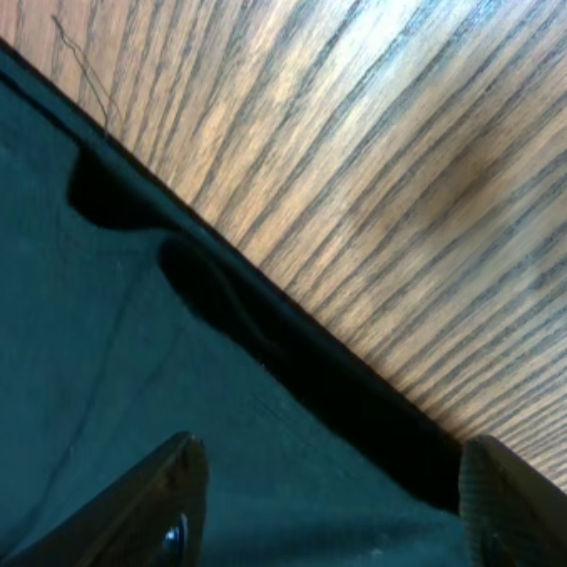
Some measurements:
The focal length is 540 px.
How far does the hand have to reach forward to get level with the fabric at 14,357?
Close to 0.122 m.
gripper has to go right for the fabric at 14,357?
no
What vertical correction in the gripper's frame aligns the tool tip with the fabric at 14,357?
You'd move 0.062 m down.
